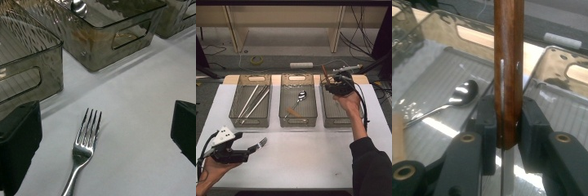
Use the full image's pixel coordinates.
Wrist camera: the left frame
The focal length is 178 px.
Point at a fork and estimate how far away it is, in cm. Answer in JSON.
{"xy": [85, 143], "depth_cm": 20.1}
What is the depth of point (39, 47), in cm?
25.3
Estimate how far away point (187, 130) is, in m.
0.085
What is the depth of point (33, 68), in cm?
18.7
